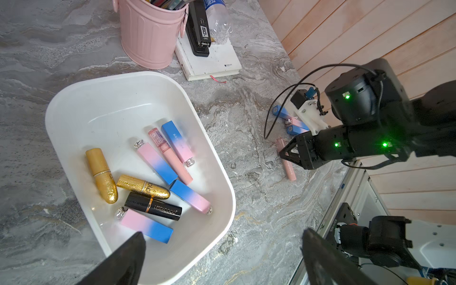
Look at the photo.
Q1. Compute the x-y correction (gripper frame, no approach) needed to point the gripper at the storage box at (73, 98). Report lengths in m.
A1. 0.177 metres left, 0.049 metres up

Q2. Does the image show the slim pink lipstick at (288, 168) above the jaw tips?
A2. yes

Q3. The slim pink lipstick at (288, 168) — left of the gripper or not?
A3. no

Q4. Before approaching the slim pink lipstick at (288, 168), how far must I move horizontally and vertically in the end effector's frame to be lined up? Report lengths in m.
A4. 0.161 metres right, 0.138 metres down

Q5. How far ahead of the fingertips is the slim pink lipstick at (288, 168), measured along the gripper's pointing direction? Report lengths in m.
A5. 0.268 metres

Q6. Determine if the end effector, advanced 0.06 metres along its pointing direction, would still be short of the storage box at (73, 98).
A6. yes

